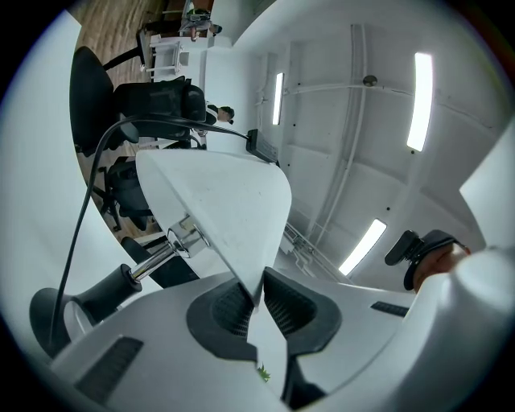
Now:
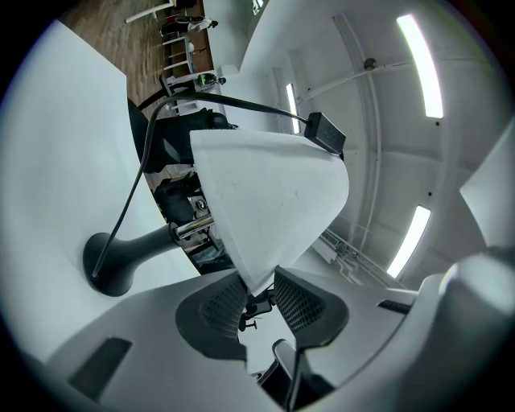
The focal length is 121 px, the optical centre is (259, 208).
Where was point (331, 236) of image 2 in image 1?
[290, 230]
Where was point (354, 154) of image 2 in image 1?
[325, 158]
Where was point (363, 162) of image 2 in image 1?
[332, 167]
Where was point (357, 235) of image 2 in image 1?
[314, 232]
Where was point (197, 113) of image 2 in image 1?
[173, 82]
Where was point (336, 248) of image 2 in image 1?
[294, 241]
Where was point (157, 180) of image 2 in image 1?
[112, 157]
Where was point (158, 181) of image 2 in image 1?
[113, 159]
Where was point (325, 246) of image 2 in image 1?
[284, 238]
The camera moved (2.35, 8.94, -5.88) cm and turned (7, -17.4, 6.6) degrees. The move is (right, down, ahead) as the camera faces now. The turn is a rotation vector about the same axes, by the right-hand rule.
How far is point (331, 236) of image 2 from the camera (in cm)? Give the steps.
In image 1: (290, 230)
Lens distortion: too large to triangulate
Depth by eye: about 283.2 cm
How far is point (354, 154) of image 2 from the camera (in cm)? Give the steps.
In image 1: (325, 158)
Lens distortion: too large to triangulate
Depth by eye: about 201.9 cm
